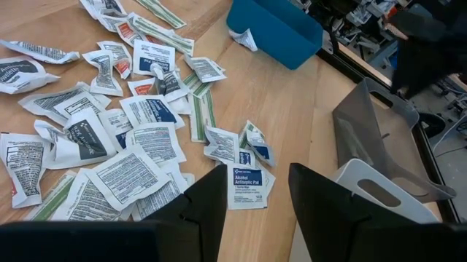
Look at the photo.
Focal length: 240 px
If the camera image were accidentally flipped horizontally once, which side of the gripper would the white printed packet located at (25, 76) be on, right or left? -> right
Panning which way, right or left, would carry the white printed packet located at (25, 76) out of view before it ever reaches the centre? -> right
